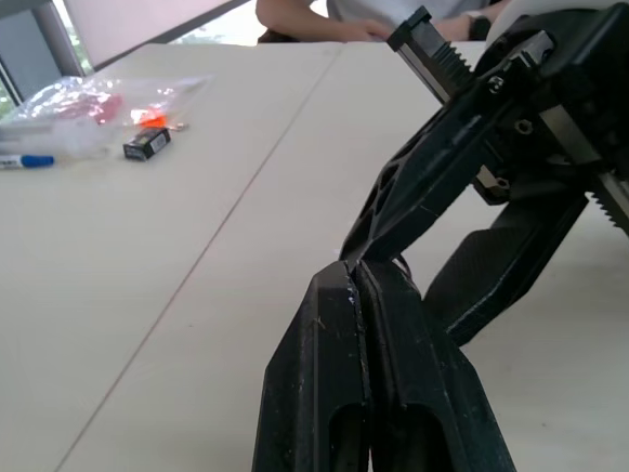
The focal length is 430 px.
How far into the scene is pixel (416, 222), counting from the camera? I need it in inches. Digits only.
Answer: 4.0
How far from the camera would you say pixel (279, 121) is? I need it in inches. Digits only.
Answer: 18.8
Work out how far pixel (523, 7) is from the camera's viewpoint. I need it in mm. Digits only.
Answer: 130
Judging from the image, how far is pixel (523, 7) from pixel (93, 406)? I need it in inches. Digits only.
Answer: 10.7
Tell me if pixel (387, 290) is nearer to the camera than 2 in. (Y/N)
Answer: N
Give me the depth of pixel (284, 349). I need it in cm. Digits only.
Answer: 6.8
